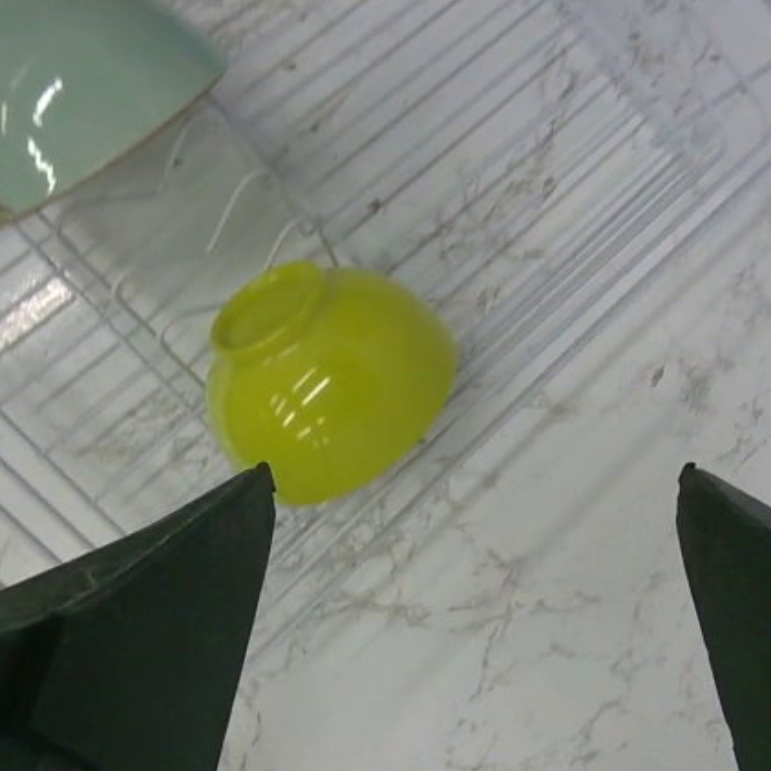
Suppose the pale green bowl @ (x=61, y=66) moved straight down the image without any sideways drift. Would it end up in the right half of the frame? no
To remove the part of the rack @ (x=505, y=130) from the shot by discarding one half, right or left, which half goes? right
